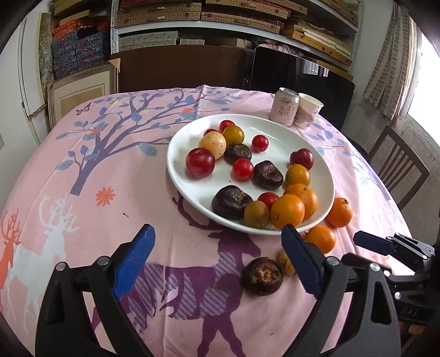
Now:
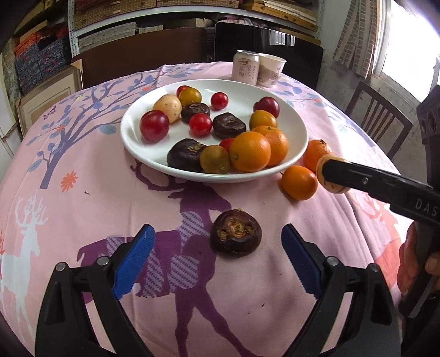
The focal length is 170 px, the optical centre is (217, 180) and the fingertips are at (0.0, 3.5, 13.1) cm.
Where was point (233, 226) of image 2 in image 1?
[262, 272]
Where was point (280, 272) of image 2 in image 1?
[289, 310]
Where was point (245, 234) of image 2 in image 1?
[271, 279]
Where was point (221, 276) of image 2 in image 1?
[244, 308]
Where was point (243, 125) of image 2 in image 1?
[281, 177]
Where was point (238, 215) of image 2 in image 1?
[268, 263]
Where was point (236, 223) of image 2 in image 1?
[265, 270]
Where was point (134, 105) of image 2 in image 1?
[179, 132]
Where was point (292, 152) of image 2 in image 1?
[319, 211]
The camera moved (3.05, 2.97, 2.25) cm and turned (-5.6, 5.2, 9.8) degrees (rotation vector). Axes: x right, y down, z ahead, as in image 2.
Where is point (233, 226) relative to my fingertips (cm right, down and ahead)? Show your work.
Same point in image 1: (262, 272)
Lens distortion: too large to triangulate
Depth: about 12.8 cm
Right of the camera = (x - centre x) * depth / focal length = (233 - 217) * 12.8 / 170 = 1.2 cm
Down from the camera = (y - centre y) * depth / focal length = (226 - 180) * 12.8 / 170 = 3.5 cm
From the fingertips = (right, down, depth) - fingertips = (1.2, 3.5, 12.8) - (0.0, 3.5, 13.1) = (1.2, 0.0, -0.3) cm
Between the fingers? yes
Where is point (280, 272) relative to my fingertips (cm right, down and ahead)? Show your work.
Same point in image 1: (289, 310)
Lens distortion: too large to triangulate
Depth: about 12.3 cm
Right of the camera: about 5.3 cm
Down from the camera: about 7.9 cm
From the fingertips = (right, down, depth) - fingertips = (5.3, 7.9, 12.3) - (0.0, 3.5, 13.1) = (5.3, 4.4, -0.8) cm
Between the fingers? no
